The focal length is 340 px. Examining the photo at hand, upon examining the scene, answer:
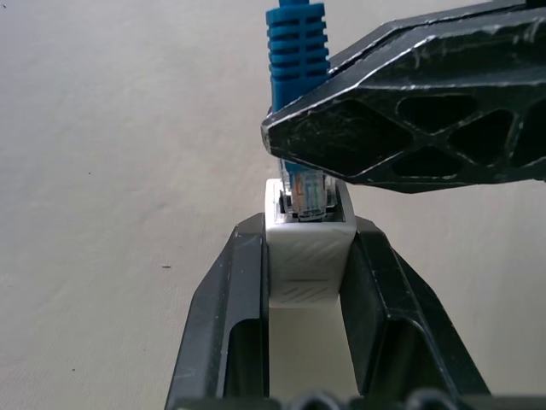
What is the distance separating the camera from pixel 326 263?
80 mm

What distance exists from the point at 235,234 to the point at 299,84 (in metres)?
0.04

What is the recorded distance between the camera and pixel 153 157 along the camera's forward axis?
108 millimetres

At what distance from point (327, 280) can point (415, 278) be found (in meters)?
0.02

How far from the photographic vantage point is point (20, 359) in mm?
84

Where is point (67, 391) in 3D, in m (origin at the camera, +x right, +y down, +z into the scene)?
(-0.052, 0.047, 0.084)

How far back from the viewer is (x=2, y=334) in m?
0.08

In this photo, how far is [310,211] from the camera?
0.08 meters

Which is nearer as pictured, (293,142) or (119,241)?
(293,142)

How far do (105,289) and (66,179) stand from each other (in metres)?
0.04

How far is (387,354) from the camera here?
0.06 m

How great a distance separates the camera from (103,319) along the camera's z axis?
92 mm

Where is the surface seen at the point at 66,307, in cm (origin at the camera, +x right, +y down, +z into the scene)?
(-5.6, 2.8, 9.0)

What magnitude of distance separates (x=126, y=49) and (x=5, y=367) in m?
0.10

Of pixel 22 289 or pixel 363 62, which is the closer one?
pixel 363 62

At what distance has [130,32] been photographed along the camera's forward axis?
0.390 feet

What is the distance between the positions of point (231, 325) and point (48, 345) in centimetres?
5.9

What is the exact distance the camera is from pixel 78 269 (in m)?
0.09

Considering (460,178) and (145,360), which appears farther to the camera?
(145,360)

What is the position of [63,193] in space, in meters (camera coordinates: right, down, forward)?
(-0.061, -0.004, 0.098)

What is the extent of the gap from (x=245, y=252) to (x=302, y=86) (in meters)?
0.04
